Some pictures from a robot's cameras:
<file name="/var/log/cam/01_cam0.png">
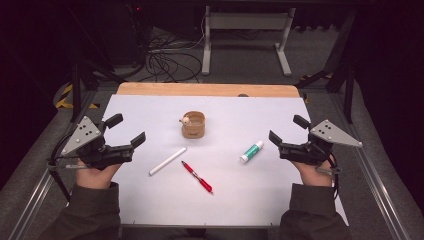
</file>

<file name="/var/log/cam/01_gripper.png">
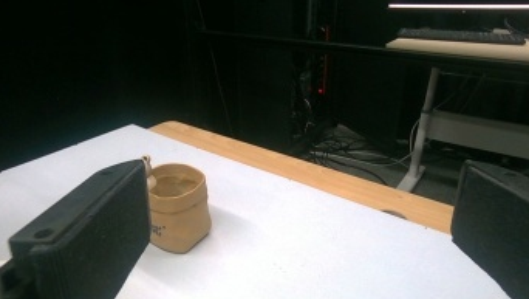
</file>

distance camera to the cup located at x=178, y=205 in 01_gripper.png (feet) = 1.1
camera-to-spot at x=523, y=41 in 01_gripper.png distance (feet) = 3.9
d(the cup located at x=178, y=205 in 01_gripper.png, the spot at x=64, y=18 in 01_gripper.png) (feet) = 3.7
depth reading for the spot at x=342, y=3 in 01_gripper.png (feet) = 6.5
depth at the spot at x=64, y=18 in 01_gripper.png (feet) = 3.8
